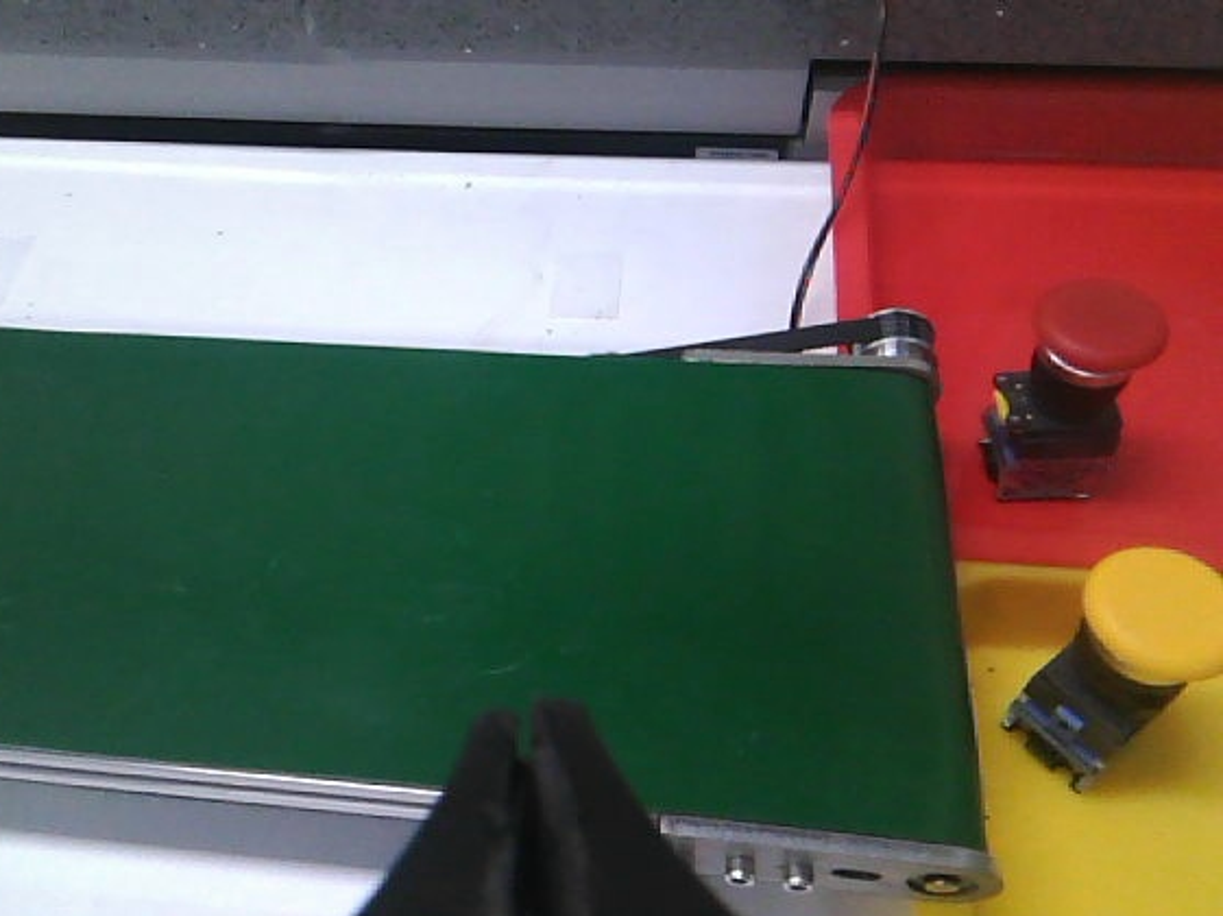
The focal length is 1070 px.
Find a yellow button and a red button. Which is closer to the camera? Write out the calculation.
Yellow button: pixel (1152, 600), depth ~ 27.6 cm
Red button: pixel (1099, 326), depth ~ 32.9 cm
Compare the depths: 27.6 < 32.9
Closer to the camera: yellow button
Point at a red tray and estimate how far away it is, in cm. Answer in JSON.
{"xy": [1008, 186], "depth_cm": 48.0}
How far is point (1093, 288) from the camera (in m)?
0.339
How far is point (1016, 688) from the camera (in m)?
0.345
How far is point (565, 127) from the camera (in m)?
0.522
